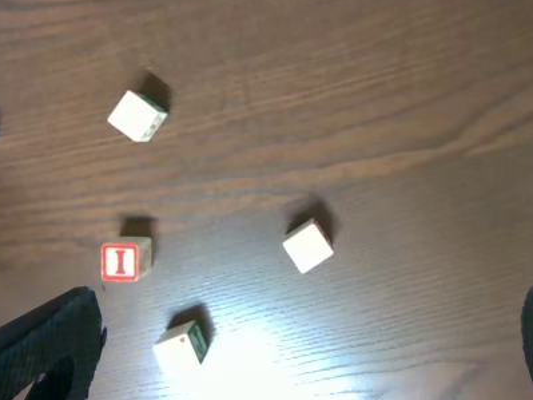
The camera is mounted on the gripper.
Question: To close the gap between the pale block at pixel (x=306, y=242) and the red-edged block at pixel (x=119, y=254) by moving only the pale block at pixel (x=306, y=242), which way should the arm slide it in the image, right or left?
[a] right
[b] left
Answer: [b]

Question: Would light from a torch held at the red-edged block at pixel (x=119, y=254) have to travel right or left across the picture to reach the pale block at pixel (x=306, y=242)?
[a] left
[b] right
Answer: [b]

